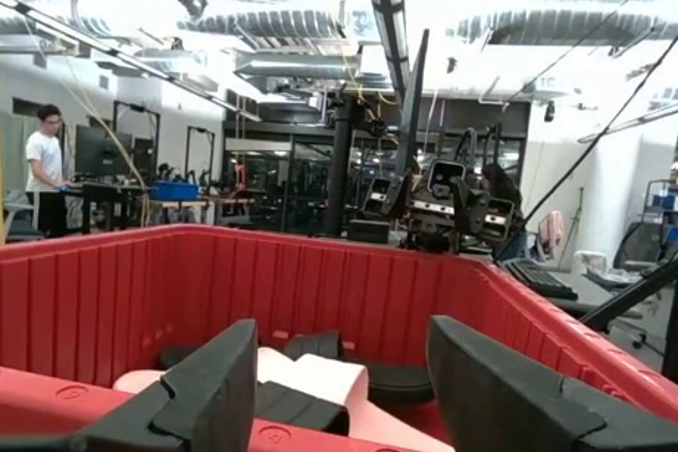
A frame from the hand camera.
**Question:** What's the straight-line gap from fingertip to the pink slide (mm)? No need to be exact.
**Answer:** 390

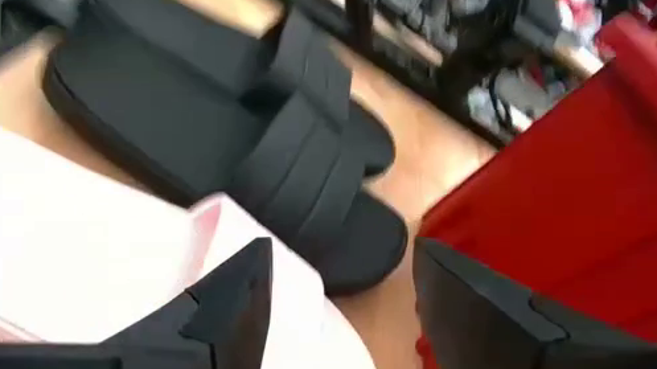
**Question:** What's the straight-line gap from fingertip to the pink slide located at (36, 251) (mm)? No need to be exact.
**Answer:** 137

